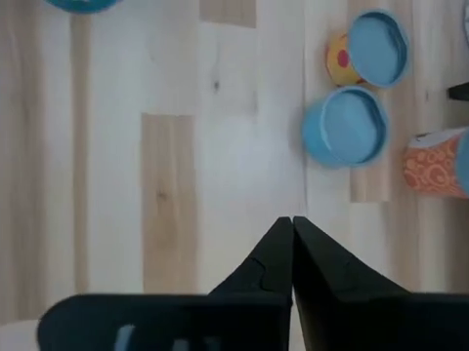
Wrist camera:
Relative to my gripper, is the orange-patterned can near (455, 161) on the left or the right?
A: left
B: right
B
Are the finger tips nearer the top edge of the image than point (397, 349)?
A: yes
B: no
A
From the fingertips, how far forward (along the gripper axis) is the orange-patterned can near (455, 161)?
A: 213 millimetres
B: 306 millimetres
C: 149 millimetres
C
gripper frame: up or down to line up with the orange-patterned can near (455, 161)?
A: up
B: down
B
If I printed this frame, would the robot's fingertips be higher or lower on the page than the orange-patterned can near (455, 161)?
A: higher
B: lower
B
